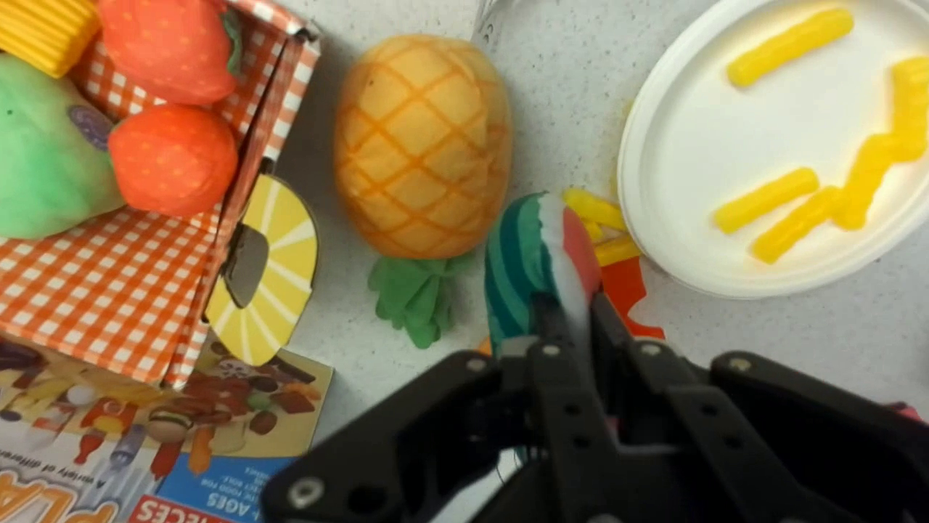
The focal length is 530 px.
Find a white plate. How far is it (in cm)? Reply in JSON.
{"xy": [761, 137], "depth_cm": 27.6}
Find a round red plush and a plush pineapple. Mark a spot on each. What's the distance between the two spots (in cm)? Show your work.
Round red plush: at (174, 160), depth ≈ 23.1 cm
Plush pineapple: at (424, 149), depth ≈ 20.9 cm
Gap across the image ≈ 11.0 cm
Depth gap = 23.1 − 20.9 = 2.2 cm
Total distance = √(gap across the image² + depth gap²) = √(11.0² + 2.2²) = 11.2 cm
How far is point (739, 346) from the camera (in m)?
0.355
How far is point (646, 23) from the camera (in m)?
0.254
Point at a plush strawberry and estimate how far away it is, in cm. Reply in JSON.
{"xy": [171, 47], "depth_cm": 20.8}
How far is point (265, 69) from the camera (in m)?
0.255
